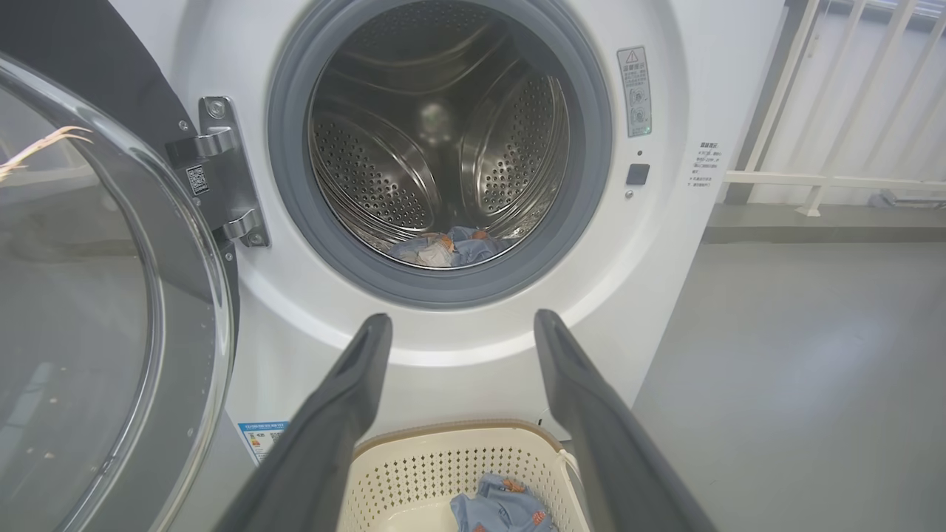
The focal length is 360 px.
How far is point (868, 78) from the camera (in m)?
1.052
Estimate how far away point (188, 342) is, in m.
0.239
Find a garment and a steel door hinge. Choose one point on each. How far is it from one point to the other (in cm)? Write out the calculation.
Garment: pixel (504, 510), depth ≈ 45.1 cm
Steel door hinge: pixel (208, 156), depth ≈ 29.8 cm
Offset in the image plane ≈ 48.4 cm
Depth offset = 45.1 − 29.8 = 15.3 cm
Distance = √(offset in the image plane² + depth offset²) = √(48.4² + 15.3²) = 50.8 cm
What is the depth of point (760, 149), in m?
1.216
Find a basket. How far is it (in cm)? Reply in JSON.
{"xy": [418, 466], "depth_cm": 48.5}
